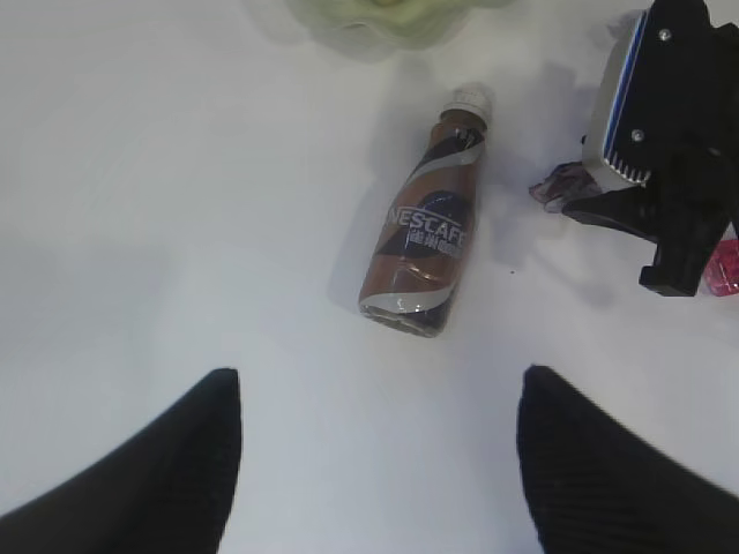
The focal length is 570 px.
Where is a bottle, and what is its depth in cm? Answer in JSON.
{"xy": [419, 259], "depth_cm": 34.2}
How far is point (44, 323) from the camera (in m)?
0.393
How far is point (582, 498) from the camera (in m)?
0.089
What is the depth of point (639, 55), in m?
0.253
